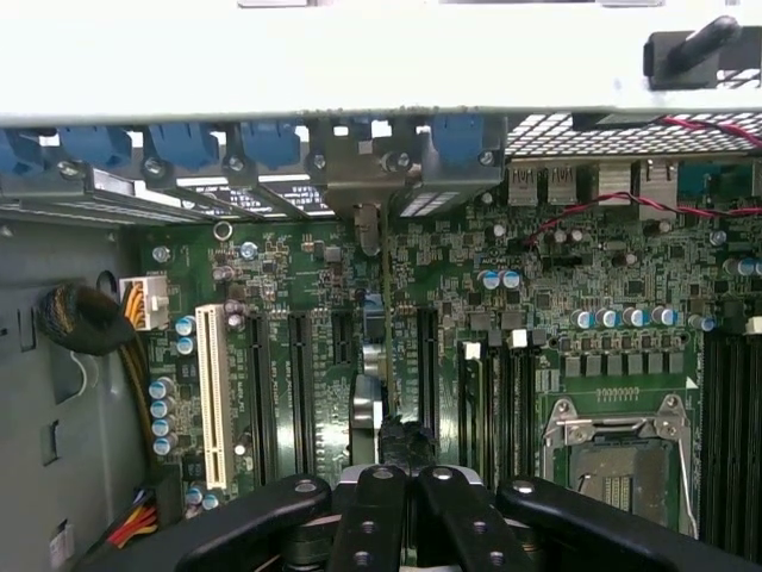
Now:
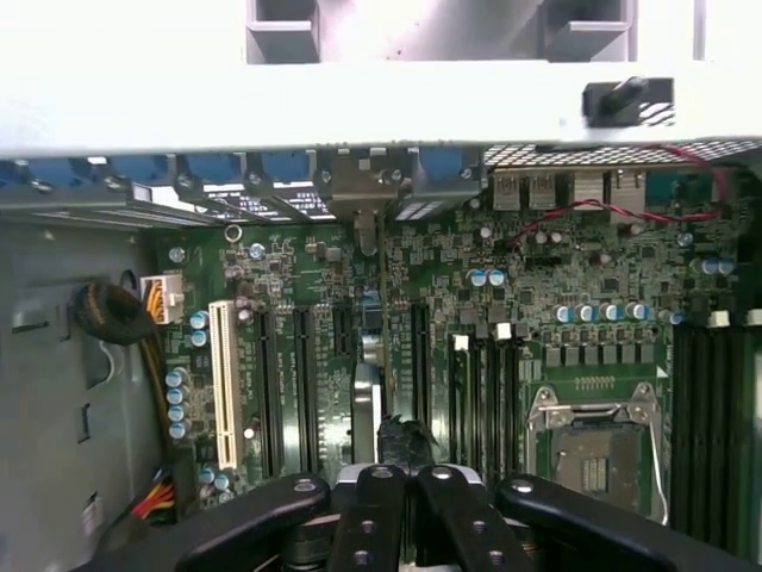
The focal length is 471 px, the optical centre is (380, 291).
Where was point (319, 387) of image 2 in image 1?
[317, 399]
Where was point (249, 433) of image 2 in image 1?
[240, 449]
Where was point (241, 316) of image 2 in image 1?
[231, 321]
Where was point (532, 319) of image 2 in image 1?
[550, 325]
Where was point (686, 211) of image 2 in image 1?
[720, 206]
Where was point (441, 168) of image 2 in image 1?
[457, 151]
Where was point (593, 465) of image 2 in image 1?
[616, 484]
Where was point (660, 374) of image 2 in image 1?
[689, 385]
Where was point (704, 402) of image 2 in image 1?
[738, 416]
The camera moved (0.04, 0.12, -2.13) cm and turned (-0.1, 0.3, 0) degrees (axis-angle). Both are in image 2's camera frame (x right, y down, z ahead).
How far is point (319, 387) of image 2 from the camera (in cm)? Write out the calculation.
Match in image 1: (317, 399)
Lens distortion: small
With the camera's turn undone = (317, 399) rotated by (0.1, -0.3, 0) degrees = (315, 398)
Parallax in y = 398 - 387 = 11 px
Pixels from centre = 398 - 291 = 107 px
Depth = (focal length * move down - pixels from centre * move ahead) / parallax = (471 * 0.12 - 107 * (-2.13)) / 11 = (56.52 - (-227.91)) / 11 = 284.43 / 11 = 25.9 cm
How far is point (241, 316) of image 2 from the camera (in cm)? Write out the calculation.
Match in image 1: (231, 321)
Lens distortion: small
With the camera's turn undone = (231, 321) rotated by (0.1, -0.3, 0) degrees = (228, 320)
Parallax in x = 228 - 241 = -13 px
Pixels from centre = 228 - 380 = -152 px
Depth = (focal length * move right - pixels from centre * move ahead) / parallax = (471 * 0.04 - (-152) * (-2.13)) / (-13) = (18.84 - 323.76) / (-13) = -304.92 / (-13) = 23.5 cm
